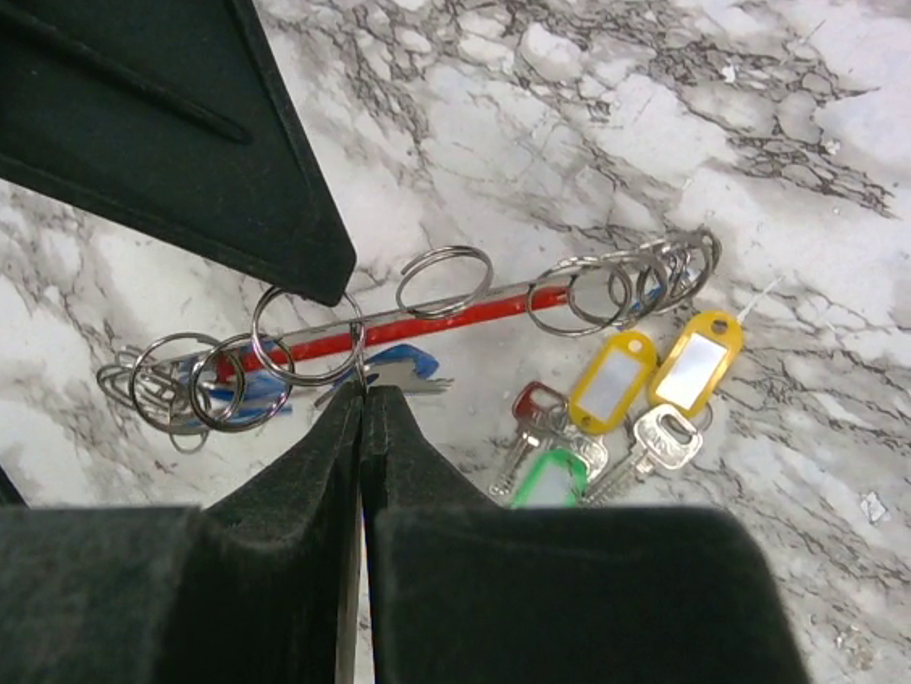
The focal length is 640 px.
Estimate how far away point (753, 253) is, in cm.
26.8
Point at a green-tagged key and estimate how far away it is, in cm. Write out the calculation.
Pixel: (558, 479)
Edge pixels: (525, 478), (587, 478)
Apparent size = 587 − 525 = 62 px
Actual size ≈ 2.5 cm
Distance = focal length × actual size / apparent size = 640 × 2.5 / 62 = 25.8 cm
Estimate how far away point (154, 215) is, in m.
0.114
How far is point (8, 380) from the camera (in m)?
0.377
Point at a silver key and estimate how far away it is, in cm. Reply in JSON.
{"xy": [669, 442], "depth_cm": 25.8}
